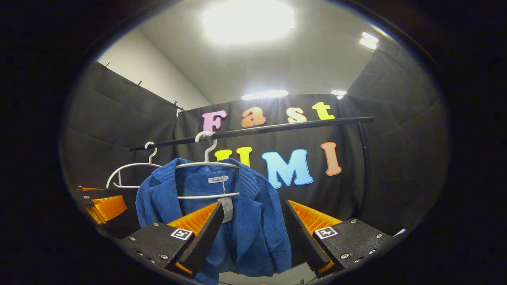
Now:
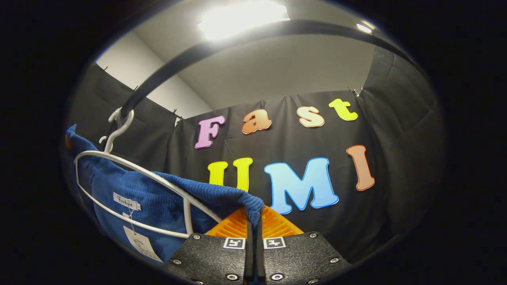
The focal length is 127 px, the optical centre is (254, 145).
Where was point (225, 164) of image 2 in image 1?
[229, 151]
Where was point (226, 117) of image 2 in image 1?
[227, 111]
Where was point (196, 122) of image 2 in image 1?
[199, 115]
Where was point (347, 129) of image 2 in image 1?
[324, 128]
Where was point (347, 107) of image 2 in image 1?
[327, 109]
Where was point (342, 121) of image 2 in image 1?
[321, 122]
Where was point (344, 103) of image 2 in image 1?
[325, 106]
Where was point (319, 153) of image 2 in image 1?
[301, 146]
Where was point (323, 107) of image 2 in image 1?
[307, 109]
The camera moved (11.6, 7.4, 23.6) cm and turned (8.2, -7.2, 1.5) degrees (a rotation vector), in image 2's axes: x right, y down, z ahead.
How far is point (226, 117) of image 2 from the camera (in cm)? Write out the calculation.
Match in image 1: (227, 111)
Lens distortion: too large to triangulate
Estimated depth ≈ 106.2 cm
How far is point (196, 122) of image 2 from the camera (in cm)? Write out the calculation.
Match in image 1: (199, 115)
Lens distortion: too large to triangulate
Estimated depth ≈ 114.0 cm
